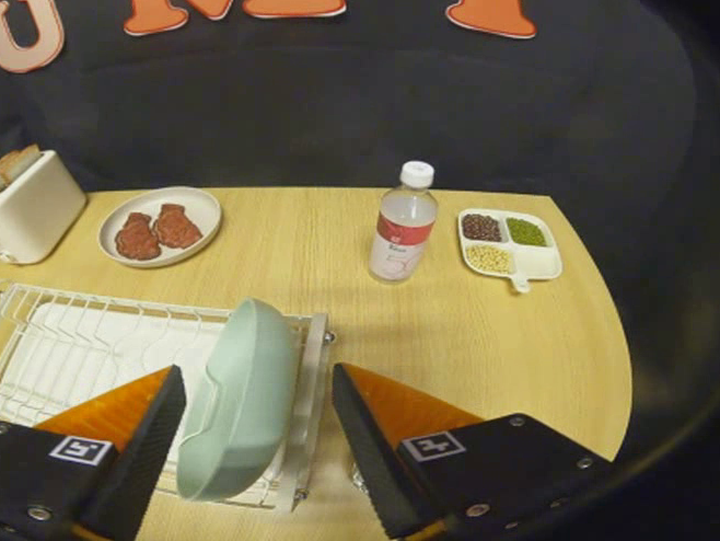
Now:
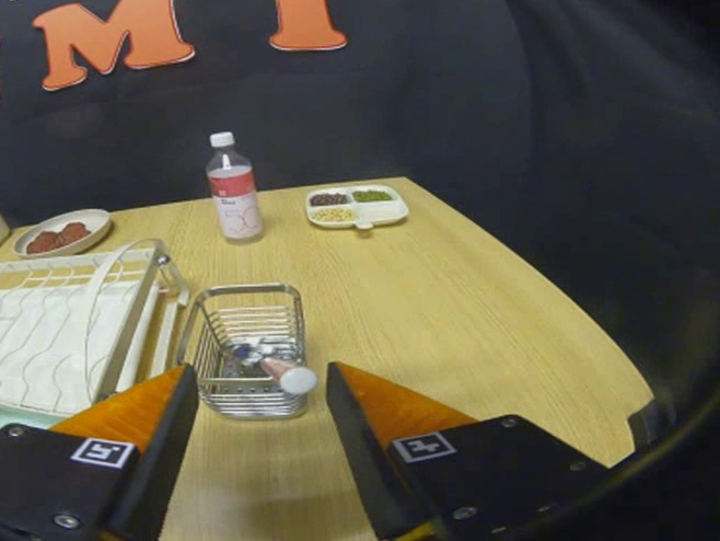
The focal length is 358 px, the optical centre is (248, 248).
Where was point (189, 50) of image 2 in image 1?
[338, 4]
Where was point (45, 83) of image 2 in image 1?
[128, 27]
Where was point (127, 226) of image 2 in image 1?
[240, 217]
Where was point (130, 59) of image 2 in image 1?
[252, 5]
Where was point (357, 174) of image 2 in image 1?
[509, 185]
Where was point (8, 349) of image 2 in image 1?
hidden
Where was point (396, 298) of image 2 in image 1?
[528, 388]
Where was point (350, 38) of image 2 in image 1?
[539, 31]
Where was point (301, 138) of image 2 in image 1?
[459, 134]
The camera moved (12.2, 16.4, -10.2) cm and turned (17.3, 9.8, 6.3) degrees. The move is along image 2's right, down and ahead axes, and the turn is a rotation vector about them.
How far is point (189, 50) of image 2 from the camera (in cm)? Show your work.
Match in image 1: (338, 4)
Lens distortion: too large to triangulate
Estimated depth ≈ 56.2 cm
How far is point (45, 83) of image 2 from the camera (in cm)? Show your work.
Match in image 1: (128, 27)
Lens distortion: too large to triangulate
Estimated depth ≈ 58.6 cm
